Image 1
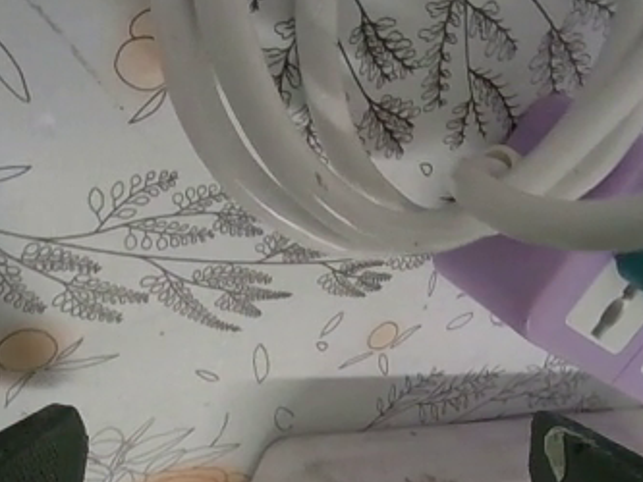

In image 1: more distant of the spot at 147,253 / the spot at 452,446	the spot at 452,446
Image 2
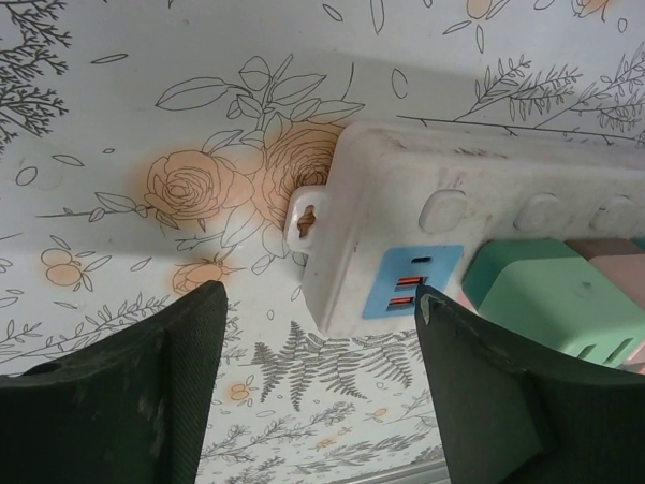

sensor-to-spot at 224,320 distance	14.9 cm
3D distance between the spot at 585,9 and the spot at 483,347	13.1 cm
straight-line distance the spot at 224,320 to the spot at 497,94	12.9 cm
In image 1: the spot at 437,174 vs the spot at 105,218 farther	the spot at 437,174
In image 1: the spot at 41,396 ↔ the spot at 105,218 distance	4.3 cm
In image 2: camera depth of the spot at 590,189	15.6 cm
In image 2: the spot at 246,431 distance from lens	23.8 cm
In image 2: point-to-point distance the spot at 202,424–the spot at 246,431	12.5 cm
